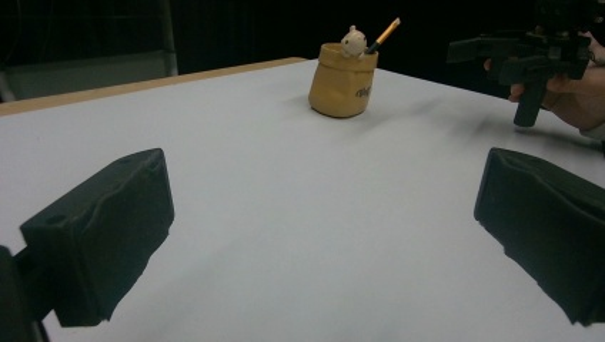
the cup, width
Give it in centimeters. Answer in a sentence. To grasp the cup, the gripper must open about 7.3 cm.
